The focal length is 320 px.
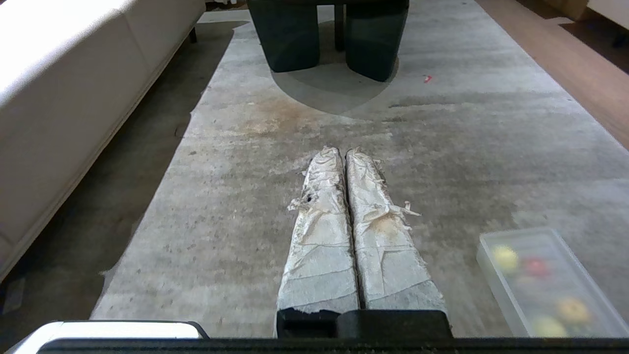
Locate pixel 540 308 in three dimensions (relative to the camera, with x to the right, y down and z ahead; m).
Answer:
(0.491, 0.284, 0.684)

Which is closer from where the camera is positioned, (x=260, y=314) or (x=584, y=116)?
(x=260, y=314)

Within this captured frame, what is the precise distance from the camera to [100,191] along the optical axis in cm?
102.4

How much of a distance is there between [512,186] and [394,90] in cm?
61.7

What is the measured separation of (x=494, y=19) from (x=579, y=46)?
1.547ft

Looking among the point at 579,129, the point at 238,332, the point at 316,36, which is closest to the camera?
the point at 238,332

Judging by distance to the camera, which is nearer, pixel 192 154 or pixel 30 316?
pixel 30 316

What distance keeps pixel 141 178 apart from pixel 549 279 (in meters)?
1.196

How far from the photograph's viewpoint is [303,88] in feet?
4.521

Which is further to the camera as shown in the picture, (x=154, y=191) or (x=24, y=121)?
(x=154, y=191)

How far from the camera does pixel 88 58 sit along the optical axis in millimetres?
883

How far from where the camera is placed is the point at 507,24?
1727 mm

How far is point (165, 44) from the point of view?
4.309 feet

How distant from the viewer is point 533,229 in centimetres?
81.6

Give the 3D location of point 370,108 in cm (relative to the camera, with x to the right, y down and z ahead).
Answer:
(21.6, -27.4, 124.3)

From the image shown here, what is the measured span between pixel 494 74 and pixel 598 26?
80.5 centimetres

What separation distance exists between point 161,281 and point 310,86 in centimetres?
96.2

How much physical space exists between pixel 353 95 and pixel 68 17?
98.2 centimetres

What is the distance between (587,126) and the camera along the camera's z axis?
3.575 feet

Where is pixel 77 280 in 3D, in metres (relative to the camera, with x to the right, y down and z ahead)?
(-0.607, 0.261, 0.799)

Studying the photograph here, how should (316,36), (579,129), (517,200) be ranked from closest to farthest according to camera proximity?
1. (517,200)
2. (579,129)
3. (316,36)

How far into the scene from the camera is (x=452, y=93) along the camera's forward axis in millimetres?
1280

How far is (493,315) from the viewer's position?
26.94 inches
